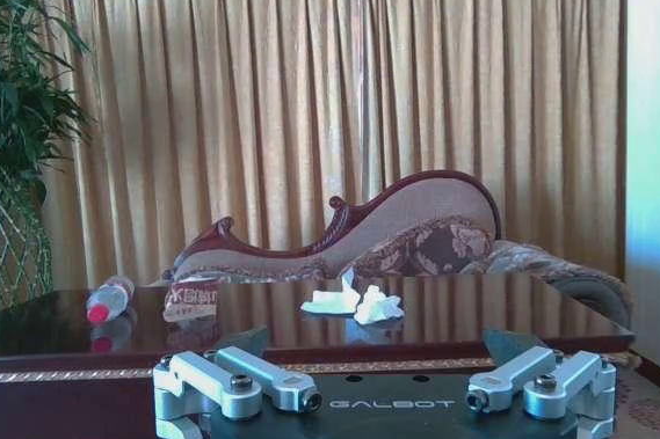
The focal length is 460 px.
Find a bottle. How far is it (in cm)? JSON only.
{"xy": [106, 304], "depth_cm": 80.1}
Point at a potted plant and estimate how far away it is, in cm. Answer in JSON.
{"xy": [36, 115], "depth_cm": 206.0}
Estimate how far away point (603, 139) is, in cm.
274.5
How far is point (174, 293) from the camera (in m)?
0.817
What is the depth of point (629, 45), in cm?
231.1
